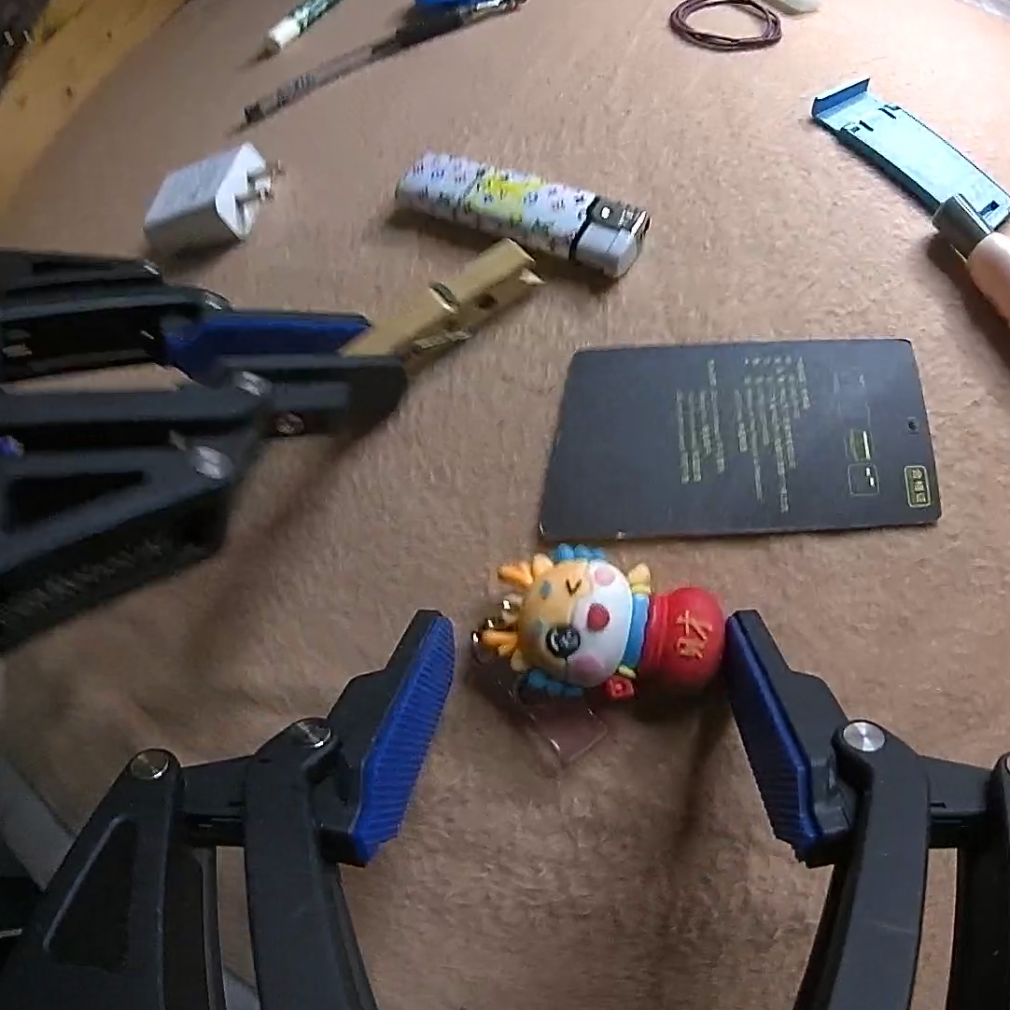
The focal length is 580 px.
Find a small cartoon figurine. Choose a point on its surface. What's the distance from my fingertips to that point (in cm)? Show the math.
Where the fingertips would meet: at (588, 632), depth ≈ 12.9 cm
Small cartoon figurine: at (589, 624), depth ≈ 10.8 cm
Forward = object depth - fingertip depth = 10.8 - 12.9 = -2.1 cm
Right of the fingertips ≈ 0.0 cm
Down from the fingertips ≈ -0.8 cm
Total distance = √(forward² + right² + down²) = √((-2.1)² + 0.0² + (-0.8)²) = 2.2 cm
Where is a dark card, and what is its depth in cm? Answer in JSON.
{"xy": [780, 435], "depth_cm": 13.5}
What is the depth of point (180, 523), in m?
0.075
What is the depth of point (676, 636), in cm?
11.0
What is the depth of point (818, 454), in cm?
13.2
